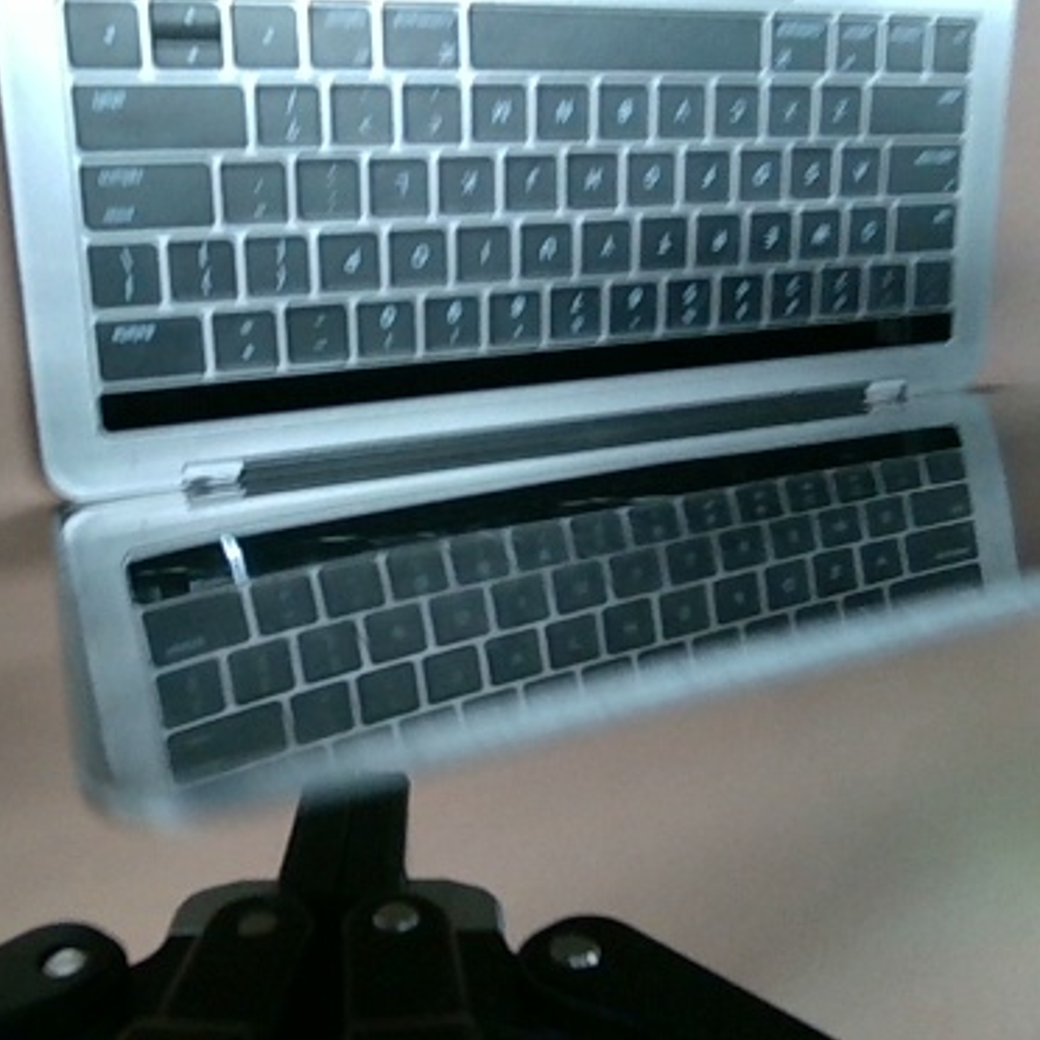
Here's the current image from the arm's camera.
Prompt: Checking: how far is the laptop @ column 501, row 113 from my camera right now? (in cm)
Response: About 28.0cm.

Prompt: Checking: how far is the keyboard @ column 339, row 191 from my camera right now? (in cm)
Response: About 27.0cm.

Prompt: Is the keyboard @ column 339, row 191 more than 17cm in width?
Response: nope

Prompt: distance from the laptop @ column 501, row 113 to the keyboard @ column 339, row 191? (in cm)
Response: Best guess: 4.8cm.

